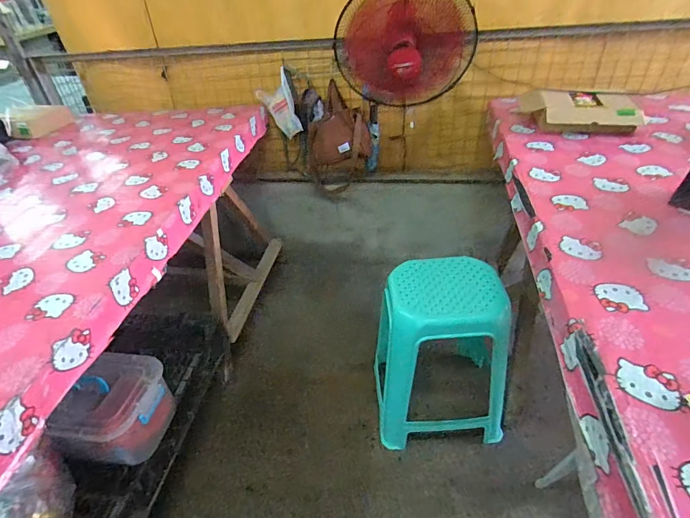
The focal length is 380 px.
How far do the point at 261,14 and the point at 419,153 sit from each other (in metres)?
0.880

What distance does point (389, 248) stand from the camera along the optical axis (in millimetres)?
2171

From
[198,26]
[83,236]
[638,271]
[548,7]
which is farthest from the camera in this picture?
[198,26]

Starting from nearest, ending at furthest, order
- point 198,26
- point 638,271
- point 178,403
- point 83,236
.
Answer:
point 638,271 < point 83,236 < point 178,403 < point 198,26

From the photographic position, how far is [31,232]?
1.019m

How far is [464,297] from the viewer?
1.083 m

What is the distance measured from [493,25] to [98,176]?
1.527 meters

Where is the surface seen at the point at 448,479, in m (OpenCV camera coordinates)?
(0.340, 0.722, 1.260)

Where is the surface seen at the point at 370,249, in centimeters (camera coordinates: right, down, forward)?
(14.6, -5.2, 219.2)

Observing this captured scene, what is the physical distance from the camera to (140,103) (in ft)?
6.115

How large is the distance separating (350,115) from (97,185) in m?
0.975

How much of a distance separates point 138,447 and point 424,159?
5.169 ft

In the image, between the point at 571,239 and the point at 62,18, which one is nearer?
the point at 571,239

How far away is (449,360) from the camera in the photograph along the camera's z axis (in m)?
1.614

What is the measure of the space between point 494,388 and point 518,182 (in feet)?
2.233

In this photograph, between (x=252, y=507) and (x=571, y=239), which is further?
(x=252, y=507)

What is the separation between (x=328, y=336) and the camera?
2101 mm

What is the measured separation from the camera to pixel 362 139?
166.3 centimetres

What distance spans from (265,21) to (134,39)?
0.655 meters

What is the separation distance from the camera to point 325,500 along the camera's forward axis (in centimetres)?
127.2

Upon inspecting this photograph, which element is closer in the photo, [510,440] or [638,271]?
[638,271]

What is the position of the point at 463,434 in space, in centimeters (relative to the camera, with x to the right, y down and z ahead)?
(41.6, 61.9, 135.6)

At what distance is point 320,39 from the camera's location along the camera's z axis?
61.28 inches
